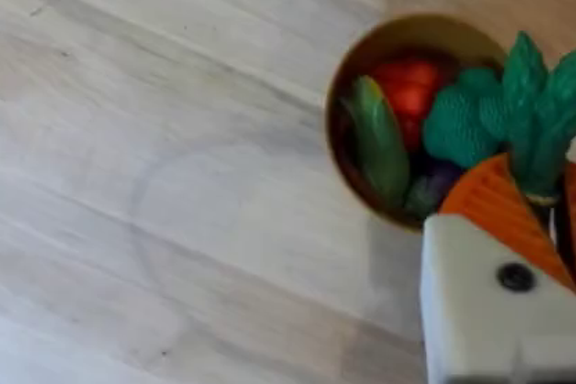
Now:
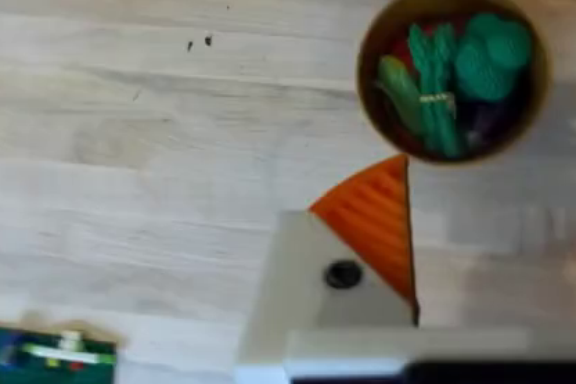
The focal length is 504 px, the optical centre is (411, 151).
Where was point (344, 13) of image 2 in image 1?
[321, 11]
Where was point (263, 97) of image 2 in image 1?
[198, 70]
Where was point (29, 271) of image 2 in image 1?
out of view
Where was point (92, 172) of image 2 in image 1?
out of view
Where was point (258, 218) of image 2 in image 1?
[141, 206]
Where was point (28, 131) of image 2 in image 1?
out of view
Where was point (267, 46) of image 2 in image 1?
[223, 15]
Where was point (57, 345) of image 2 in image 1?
out of view
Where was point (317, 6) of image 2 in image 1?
out of view
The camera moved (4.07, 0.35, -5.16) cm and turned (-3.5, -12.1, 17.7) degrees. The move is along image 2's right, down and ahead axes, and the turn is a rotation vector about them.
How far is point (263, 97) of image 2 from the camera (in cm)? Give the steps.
Same point in image 1: (198, 70)
Lens distortion: small
With the camera's turn undone = (198, 70) rotated by (3.5, 12.1, -17.7) degrees = (294, 94)
Disparity in x = 294 − 263 = 31 px
Pixels from centre = 294 − 411 = -117 px
Depth = (focal length × move right − pixels from centre × move ahead) ÷ disparity = (504 × 4.07 − (-117) × (-5.16)) ÷ 31 = (2051.28 − 603.72) ÷ 31 = 1447.56 ÷ 31 = 46.7 cm
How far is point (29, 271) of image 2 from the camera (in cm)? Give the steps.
Same point in image 1: out of view, so can't triangulate
Estimated depth ≈ 50.2 cm
